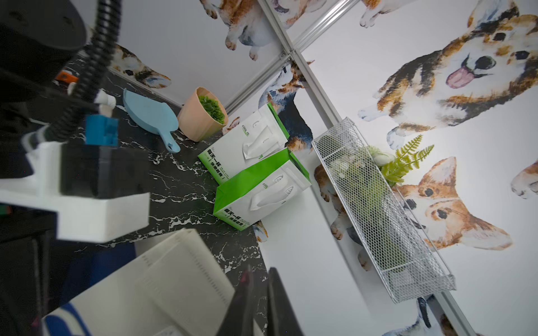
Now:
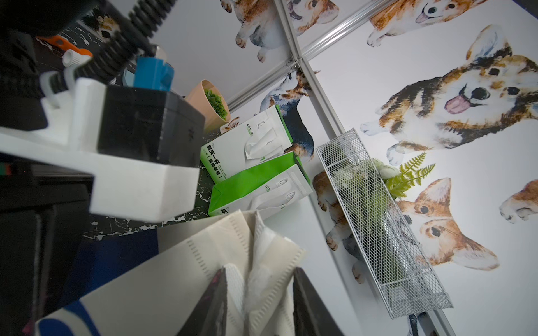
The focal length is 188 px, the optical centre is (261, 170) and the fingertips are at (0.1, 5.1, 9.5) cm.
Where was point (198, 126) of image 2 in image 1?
[140, 162]
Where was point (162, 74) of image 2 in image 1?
[106, 126]
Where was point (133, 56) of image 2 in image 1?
[83, 115]
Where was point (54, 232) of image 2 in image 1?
[48, 251]
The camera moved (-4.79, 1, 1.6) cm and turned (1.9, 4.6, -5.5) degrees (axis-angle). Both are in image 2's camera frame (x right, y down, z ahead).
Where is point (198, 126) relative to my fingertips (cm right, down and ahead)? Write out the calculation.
Same point in image 1: (140, 162)
Lens distortion: small
Without the rotation = (140, 162) rotated by (-1.9, -4.6, 5.5) degrees = (119, 155)
Shift in x = 119 − 198 = -79 px
Pixels from centre = 119 − 261 = -142 px
Depth = (focal length × move right − pixels from centre × move ahead) ÷ shift = (188 × (-4.79) − (-142) × 1.6) ÷ (-79) = (-900.52 − (-227.2)) ÷ (-79) = -673.32 ÷ (-79) = 8.5 cm
Right of the camera ≈ -2.8 cm
Down from the camera ≈ -1.8 cm
From the fingertips = (right, down, depth) − fingertips = (-2.8, -1.8, 8.5) − (0.1, 5.1, 9.5) = (-2.9, -6.9, -1.0) cm
Is that point where the fingertips would close? no
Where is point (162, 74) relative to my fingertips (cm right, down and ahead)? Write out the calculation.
Same point in image 1: (106, 126)
Lens distortion: small
Without the rotation = (106, 126) rotated by (-1.9, -4.6, 5.5) degrees = (86, 113)
Shift in x = 86 − 162 = -76 px
Pixels from centre = 86 − 261 = -175 px
Depth = (focal length × move right − pixels from centre × move ahead) ÷ shift = (188 × (-4.79) − (-175) × 1.6) ÷ (-76) = (-900.52 − (-280)) ÷ (-76) = -620.52 ÷ (-76) = 8.2 cm
Right of the camera ≈ -4.3 cm
Down from the camera ≈ -3.9 cm
From the fingertips = (right, down, depth) − fingertips = (-4.3, -3.9, 8.2) − (0.1, 5.1, 9.5) = (-4.4, -9.0, -1.3) cm
Is that point where the fingertips would close? no
